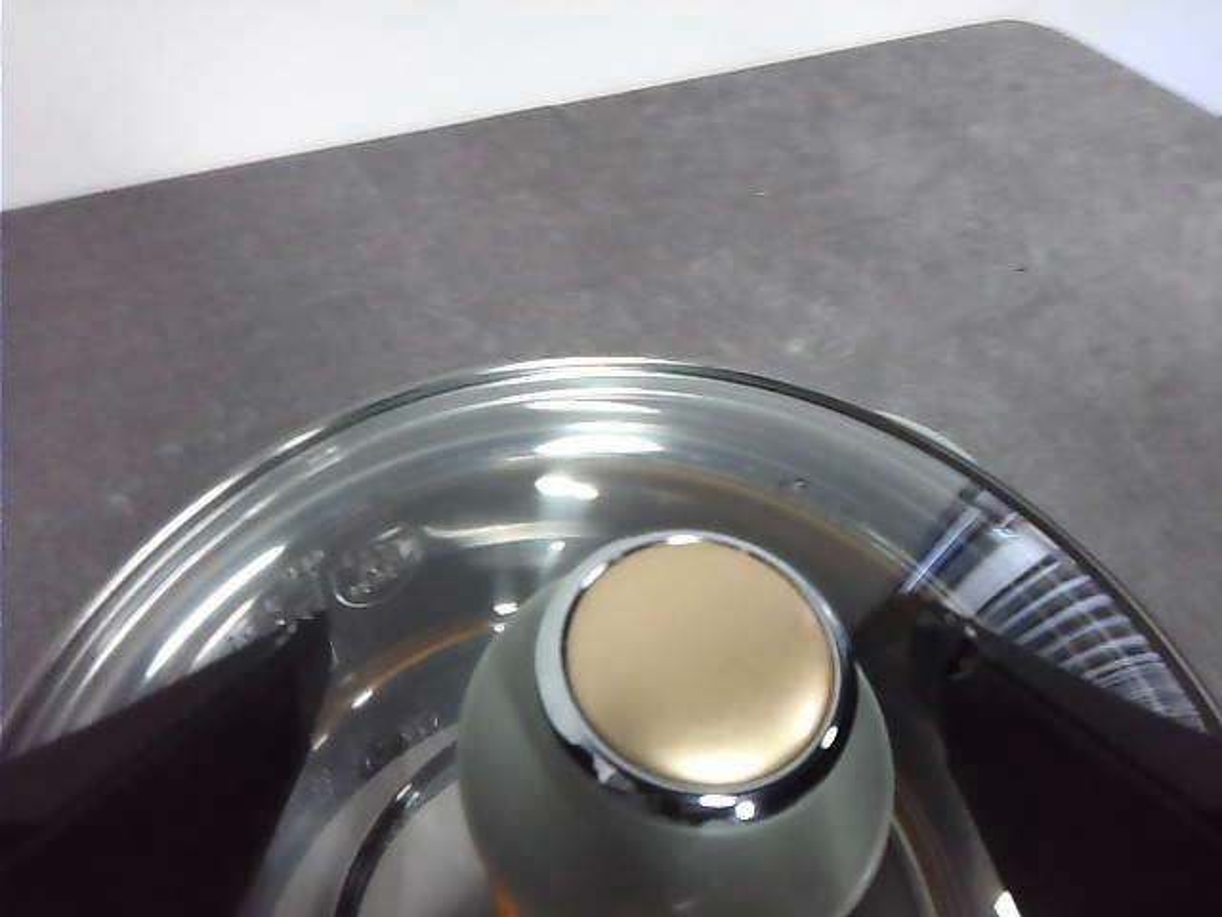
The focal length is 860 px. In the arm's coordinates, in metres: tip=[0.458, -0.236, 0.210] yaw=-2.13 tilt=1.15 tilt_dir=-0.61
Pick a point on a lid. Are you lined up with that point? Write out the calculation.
Lid: pixel (413, 516)
Going straight down, the gripper lands at: (625, 634)
Gap right in the image ≈ -0.049 m
Gap up in the image ≈ 0.071 m
Image right, in the arm's axes = (cos(yaw), sin(yaw)) = (cos(-2.13), sin(-2.13)) = (-0.531, -0.848)
Image up, in the arm's axes = (-sin(yaw), cos(yaw)) = (0.848, -0.531)
Move = gap right × image right + gap up × image up = -0.049 × (-0.531, -0.848) + 0.071 × (0.848, -0.531) = (0.086, 0.004) m
New position = tip + move = (0.458, -0.236) + (0.086, 0.004) = (0.544, -0.232) m
Length of the move = √(0.086² + 0.004²) = 0.086 m
Lined up (within 0.02 m)? 0.086 ≥ 0.02, so no
